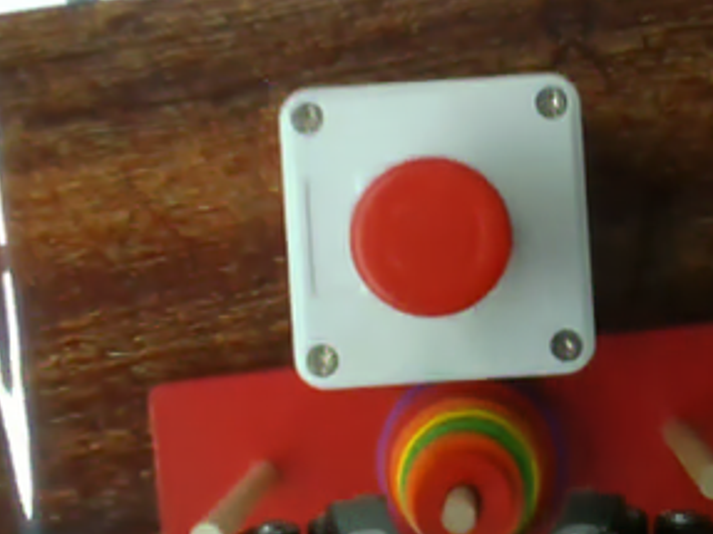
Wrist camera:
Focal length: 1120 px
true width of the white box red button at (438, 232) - 7 centimeters.
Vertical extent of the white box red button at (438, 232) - 10 centimeters.
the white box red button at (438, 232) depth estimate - 24 centimeters.
